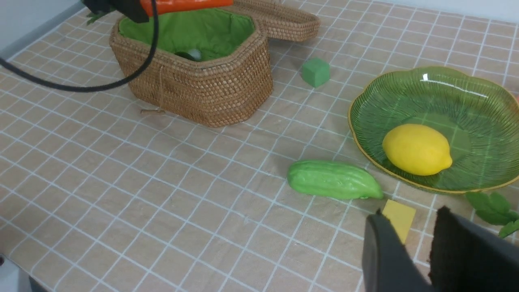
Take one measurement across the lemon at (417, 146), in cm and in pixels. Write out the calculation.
Physical size ≈ 6.9 cm
Opposite edges: (417, 124), (417, 174)
Apparent size = 174 - 124 = 50 px
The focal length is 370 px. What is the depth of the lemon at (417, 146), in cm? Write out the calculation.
Distance from the camera = focal length × physical size / apparent size = 370 × 6.9 / 50 = 51.1 cm
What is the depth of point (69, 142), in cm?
64.7
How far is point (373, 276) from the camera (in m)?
0.084
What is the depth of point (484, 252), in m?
0.087
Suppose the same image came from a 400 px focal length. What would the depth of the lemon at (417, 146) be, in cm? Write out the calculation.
Distance from the camera = focal length × physical size / apparent size = 400 × 6.9 / 50 = 55.2 cm
